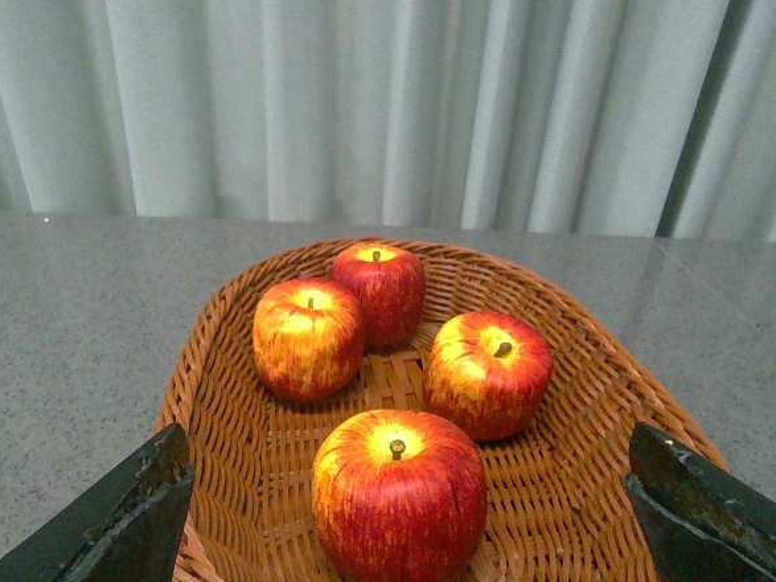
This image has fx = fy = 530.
measured fingertip distance to the red apple at (x=307, y=322) = 197 mm
EE-frame vertical error the apple basket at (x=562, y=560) = down 142 mm
lateral correction for the apple basket = right
gripper advance to level with the apple basket = 73 mm
